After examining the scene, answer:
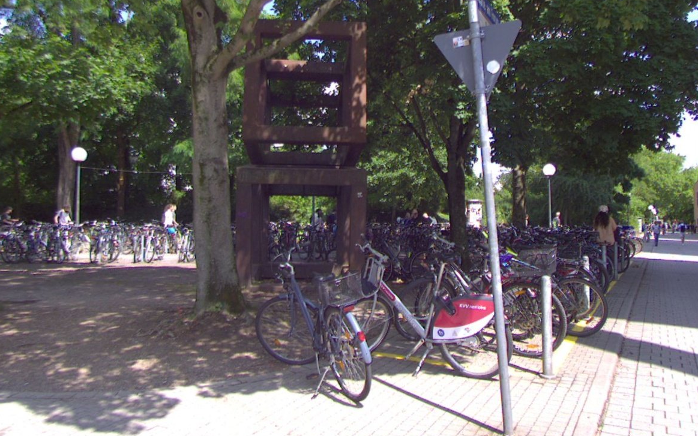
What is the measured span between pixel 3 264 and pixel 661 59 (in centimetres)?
1736

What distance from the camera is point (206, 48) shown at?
6.51 m

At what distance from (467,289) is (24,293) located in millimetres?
7897

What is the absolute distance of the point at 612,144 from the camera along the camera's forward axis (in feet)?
48.6

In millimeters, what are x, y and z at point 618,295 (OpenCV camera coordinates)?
(4410, 1215, 9976)

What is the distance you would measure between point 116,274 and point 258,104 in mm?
5140

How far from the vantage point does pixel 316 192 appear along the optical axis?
1455 centimetres

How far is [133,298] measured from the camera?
381 inches

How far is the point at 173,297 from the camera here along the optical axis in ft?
32.5

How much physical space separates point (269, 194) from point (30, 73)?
5890 millimetres

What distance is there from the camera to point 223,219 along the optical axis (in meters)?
6.99

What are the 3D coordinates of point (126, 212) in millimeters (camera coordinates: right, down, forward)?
(-14081, -376, 37350)

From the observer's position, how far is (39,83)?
42.0ft

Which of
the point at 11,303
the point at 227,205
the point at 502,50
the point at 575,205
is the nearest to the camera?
the point at 502,50

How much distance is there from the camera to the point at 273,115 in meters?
16.3

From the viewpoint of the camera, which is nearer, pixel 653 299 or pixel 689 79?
pixel 653 299

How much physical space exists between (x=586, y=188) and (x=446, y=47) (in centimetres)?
4192

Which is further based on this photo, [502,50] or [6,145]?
[6,145]

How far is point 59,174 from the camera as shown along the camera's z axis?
94.5ft

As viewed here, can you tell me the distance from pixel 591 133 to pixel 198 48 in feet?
29.6

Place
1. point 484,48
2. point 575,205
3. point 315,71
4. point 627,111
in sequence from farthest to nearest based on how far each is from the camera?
point 575,205 > point 315,71 > point 627,111 > point 484,48

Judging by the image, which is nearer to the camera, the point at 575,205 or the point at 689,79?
the point at 689,79

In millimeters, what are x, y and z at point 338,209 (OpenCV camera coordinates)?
(-742, -575, 40505)
